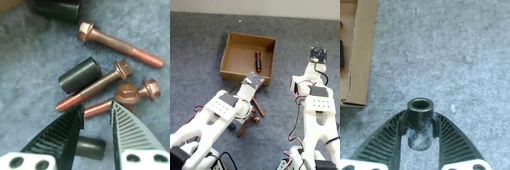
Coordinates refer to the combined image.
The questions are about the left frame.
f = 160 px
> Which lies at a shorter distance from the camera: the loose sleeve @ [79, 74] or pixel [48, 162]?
Looks like pixel [48, 162].
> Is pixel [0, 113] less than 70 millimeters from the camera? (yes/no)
No.
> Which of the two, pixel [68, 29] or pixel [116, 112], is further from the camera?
pixel [68, 29]
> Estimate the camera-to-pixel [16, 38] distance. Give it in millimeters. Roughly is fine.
Depth: 153 millimeters.
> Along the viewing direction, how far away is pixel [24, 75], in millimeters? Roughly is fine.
It's 158 millimeters away.
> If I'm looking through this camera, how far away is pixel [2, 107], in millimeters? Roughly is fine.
I'd say 165 millimeters.
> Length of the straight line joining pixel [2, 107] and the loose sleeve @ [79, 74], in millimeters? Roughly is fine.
89 millimeters
